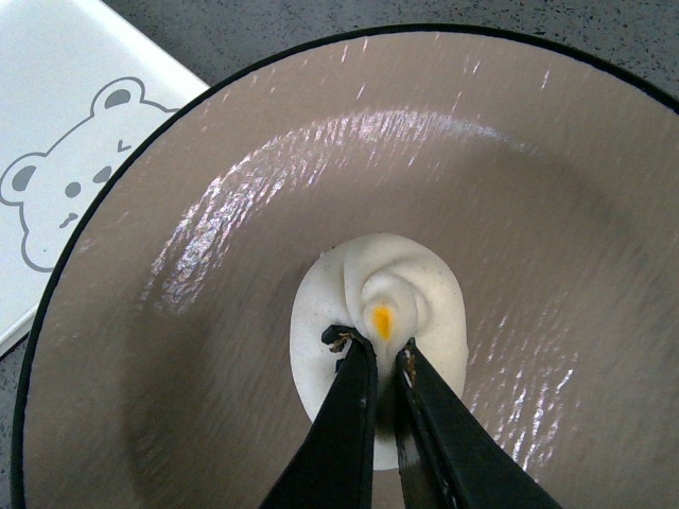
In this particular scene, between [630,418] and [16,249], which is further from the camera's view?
[16,249]

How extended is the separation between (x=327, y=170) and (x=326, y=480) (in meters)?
0.127

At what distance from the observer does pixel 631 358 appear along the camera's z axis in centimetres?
11.5

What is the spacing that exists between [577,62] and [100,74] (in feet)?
0.900

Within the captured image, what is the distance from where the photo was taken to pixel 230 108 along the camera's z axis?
0.525ft

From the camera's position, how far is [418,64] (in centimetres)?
15.0

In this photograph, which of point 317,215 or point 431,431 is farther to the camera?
point 317,215

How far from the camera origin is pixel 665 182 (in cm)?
11.5

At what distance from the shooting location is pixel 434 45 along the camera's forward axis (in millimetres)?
146

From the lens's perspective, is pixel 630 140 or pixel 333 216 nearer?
pixel 630 140

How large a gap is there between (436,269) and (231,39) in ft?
0.744

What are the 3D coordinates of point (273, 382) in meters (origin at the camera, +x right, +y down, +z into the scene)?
(-0.023, 0.042, 0.147)

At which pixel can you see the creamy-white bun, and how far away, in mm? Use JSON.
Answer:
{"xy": [419, 286], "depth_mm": 99}

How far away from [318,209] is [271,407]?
0.246 ft

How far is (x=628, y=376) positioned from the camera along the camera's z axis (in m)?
0.114

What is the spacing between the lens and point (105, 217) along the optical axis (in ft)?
0.500

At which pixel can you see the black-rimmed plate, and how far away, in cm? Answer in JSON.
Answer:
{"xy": [212, 212], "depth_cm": 16.4}

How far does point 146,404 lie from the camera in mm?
141

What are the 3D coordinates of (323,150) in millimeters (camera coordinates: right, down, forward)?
(-6, -43, 166)
